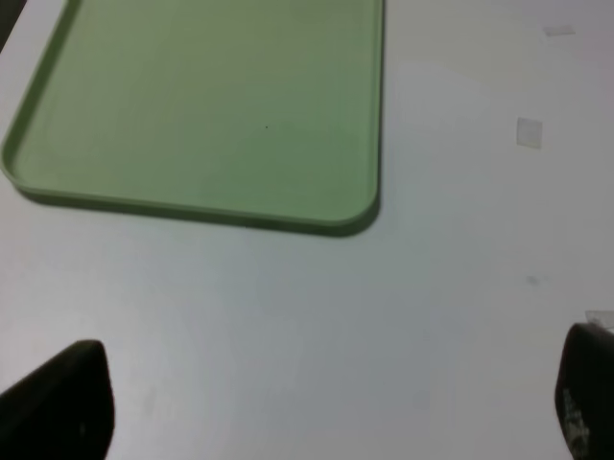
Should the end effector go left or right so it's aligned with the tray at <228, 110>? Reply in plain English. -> Left.
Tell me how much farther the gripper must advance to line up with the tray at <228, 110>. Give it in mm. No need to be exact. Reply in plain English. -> About 332 millimetres along the axis.
